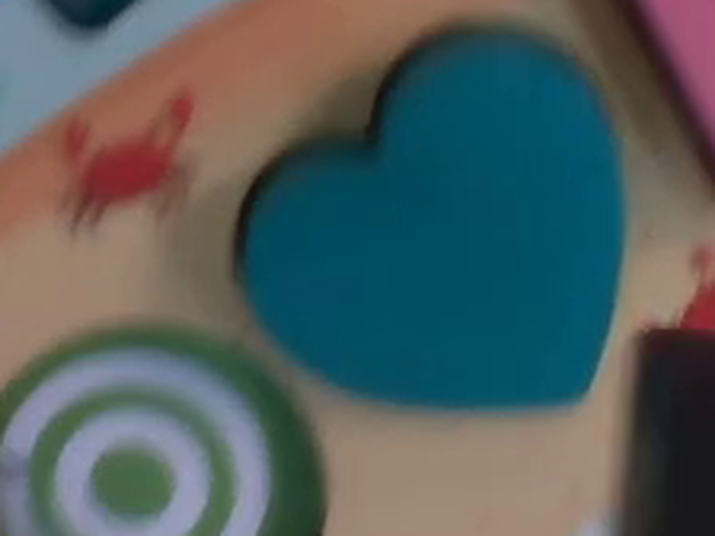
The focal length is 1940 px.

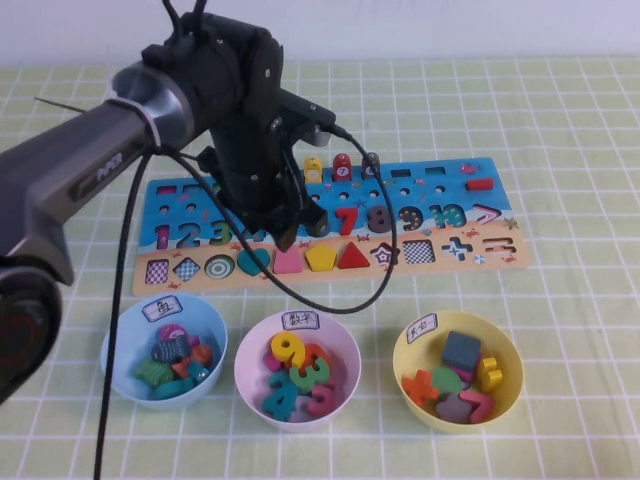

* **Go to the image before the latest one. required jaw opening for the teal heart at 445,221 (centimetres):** 3.6
